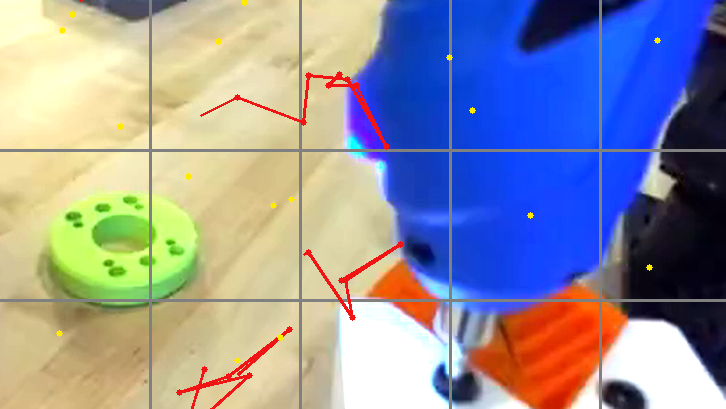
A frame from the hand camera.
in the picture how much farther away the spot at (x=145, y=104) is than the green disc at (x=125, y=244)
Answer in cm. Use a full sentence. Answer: Compared with the green disc at (x=125, y=244), the spot at (x=145, y=104) is farther from the lens by 15.2 cm.
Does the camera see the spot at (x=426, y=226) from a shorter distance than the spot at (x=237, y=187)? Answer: yes
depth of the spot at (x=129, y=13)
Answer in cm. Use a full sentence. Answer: Along the camera's viewing axis, the spot at (x=129, y=13) is 68.4 cm out.
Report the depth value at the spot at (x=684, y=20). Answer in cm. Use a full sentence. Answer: The spot at (x=684, y=20) has a depth from the camera of 9.0 cm.
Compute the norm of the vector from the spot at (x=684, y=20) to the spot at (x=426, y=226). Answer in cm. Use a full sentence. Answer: The real-world distance between the spot at (x=684, y=20) and the spot at (x=426, y=226) is approximately 4.5 cm.
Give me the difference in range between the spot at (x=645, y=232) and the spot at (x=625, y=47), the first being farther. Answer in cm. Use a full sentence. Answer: In this image, the spot at (x=645, y=232) is behind the spot at (x=625, y=47) by roughly 41.5 cm.
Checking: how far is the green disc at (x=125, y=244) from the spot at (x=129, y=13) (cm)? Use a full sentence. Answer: Going straight from the green disc at (x=125, y=244) to the spot at (x=129, y=13) covers 38.2 cm.
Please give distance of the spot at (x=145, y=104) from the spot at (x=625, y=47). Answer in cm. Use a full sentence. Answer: Going straight from the spot at (x=145, y=104) to the spot at (x=625, y=47) covers 51.6 cm.
